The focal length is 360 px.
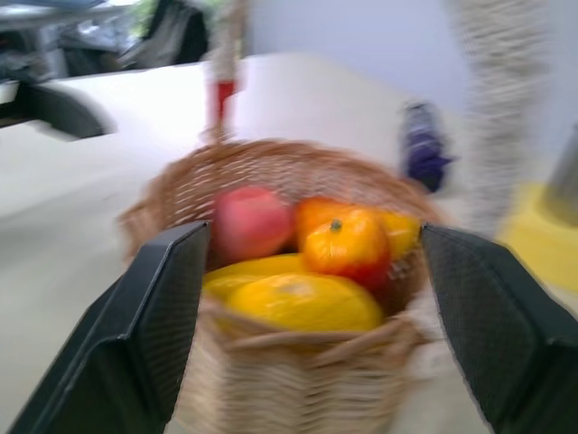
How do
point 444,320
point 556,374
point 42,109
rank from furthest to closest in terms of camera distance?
point 42,109 > point 444,320 > point 556,374

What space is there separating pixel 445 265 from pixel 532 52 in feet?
0.210

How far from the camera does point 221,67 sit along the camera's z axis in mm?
217

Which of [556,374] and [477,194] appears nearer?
[556,374]

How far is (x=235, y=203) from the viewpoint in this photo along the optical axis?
10.36 inches

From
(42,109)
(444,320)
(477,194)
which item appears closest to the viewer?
(444,320)

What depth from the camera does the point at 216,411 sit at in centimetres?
17.2

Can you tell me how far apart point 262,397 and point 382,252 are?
0.117 m

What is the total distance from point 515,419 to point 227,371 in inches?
4.35

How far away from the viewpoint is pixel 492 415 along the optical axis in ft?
0.221

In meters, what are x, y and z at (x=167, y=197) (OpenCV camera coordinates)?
(-0.073, -0.012, 0.224)

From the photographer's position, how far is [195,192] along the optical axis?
0.258 meters

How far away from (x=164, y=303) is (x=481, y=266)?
0.063m

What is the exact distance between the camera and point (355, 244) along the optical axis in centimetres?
22.2

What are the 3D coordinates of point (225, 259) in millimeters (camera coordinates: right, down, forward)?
(-42, 30, 256)

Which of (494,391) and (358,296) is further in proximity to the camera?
(358,296)

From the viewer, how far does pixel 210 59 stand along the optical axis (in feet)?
0.704

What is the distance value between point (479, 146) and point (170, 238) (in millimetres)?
101

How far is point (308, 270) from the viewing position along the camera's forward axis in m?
0.232

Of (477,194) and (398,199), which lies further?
(398,199)

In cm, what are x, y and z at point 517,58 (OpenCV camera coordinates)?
(6.4, -4.4, 9.8)

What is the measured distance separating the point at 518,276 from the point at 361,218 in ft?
0.559

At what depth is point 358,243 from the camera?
0.222 meters
